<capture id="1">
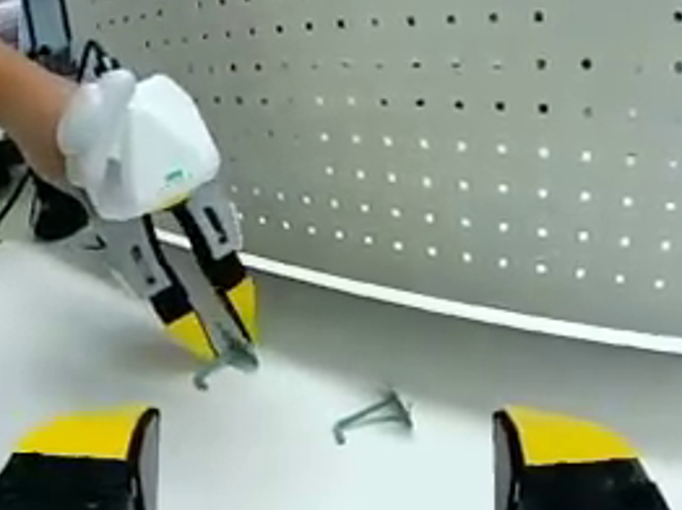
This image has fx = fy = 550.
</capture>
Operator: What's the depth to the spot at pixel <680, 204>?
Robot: 264 mm
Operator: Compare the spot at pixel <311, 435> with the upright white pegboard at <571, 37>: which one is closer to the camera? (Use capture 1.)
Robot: The upright white pegboard at <571, 37>
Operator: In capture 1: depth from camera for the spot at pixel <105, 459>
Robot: 88 mm
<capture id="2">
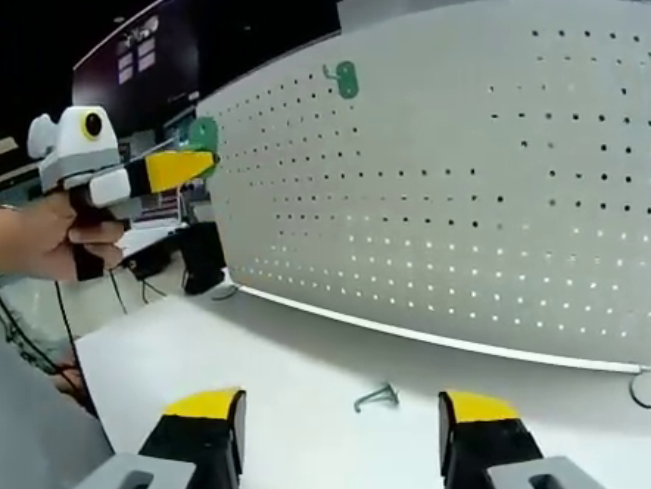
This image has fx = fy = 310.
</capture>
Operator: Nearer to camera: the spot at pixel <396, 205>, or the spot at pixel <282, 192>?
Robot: The spot at pixel <396, 205>
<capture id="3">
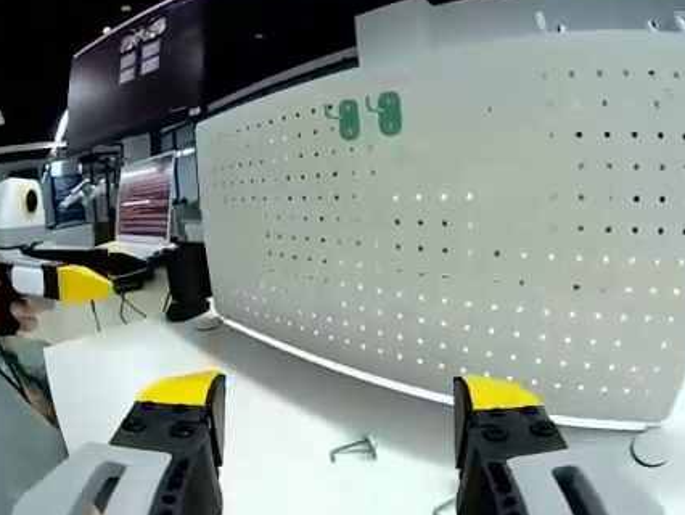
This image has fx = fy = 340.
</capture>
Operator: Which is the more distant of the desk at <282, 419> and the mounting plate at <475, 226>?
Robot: The desk
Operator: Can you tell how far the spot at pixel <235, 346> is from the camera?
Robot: 520 mm
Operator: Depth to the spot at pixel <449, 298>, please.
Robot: 325 mm
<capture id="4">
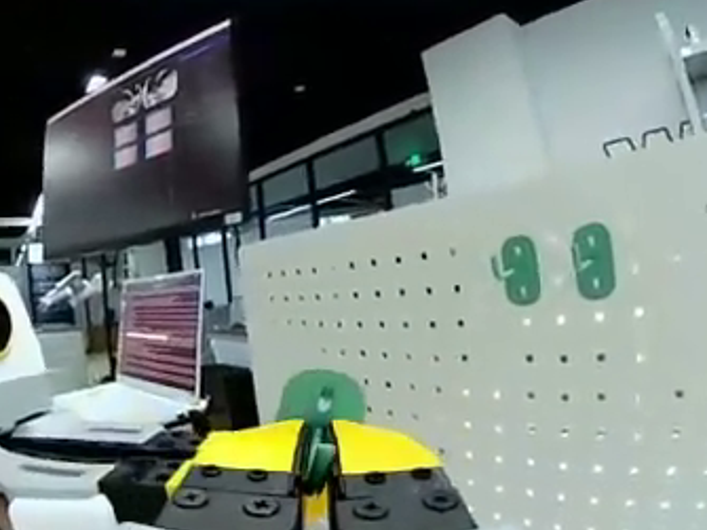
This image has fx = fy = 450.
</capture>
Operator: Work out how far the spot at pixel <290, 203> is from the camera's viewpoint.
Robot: 5034 mm
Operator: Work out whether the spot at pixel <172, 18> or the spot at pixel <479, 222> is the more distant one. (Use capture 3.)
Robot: The spot at pixel <172, 18>
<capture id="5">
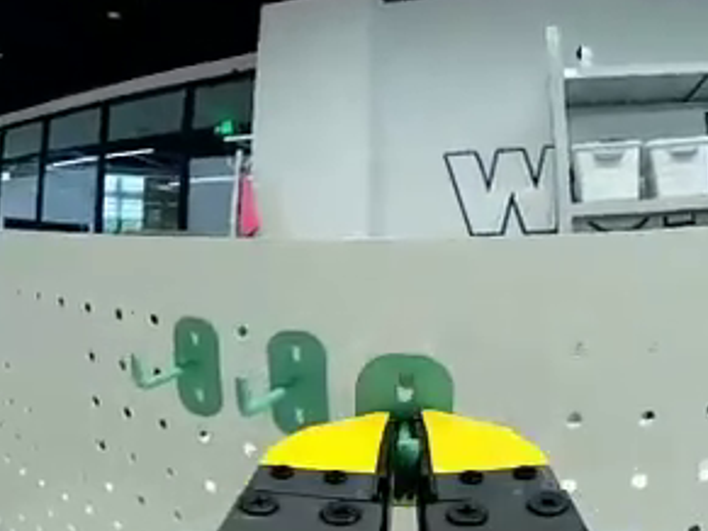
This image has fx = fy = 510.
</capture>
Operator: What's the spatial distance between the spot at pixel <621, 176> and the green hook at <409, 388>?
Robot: 2041 mm
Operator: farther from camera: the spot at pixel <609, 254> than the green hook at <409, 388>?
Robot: Yes
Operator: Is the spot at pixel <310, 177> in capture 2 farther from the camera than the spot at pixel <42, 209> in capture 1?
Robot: No
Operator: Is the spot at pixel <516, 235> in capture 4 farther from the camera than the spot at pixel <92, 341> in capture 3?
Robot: No
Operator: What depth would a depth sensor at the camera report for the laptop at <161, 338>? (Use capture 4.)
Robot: 822 mm
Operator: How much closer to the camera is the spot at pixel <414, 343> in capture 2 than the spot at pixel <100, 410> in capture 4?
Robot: 355 mm
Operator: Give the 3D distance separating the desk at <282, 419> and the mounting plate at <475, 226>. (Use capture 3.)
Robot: 286 mm
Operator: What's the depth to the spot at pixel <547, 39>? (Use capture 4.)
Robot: 2499 mm
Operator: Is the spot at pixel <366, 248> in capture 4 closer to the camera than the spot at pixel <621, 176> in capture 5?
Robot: Yes
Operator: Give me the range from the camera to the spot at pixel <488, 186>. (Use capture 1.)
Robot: 327 mm
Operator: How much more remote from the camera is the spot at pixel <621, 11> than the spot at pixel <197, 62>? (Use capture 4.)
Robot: 1415 mm
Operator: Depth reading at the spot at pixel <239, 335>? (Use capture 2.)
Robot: 445 mm
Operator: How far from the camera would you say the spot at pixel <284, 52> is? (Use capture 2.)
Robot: 3560 mm
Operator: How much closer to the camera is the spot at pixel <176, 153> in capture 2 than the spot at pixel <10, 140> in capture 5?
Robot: 4435 mm
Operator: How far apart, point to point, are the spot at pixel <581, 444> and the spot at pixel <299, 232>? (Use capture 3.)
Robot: 412 mm
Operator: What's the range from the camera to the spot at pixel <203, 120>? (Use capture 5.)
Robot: 3736 mm
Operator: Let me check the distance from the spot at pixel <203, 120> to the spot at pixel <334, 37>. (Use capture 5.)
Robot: 1504 mm
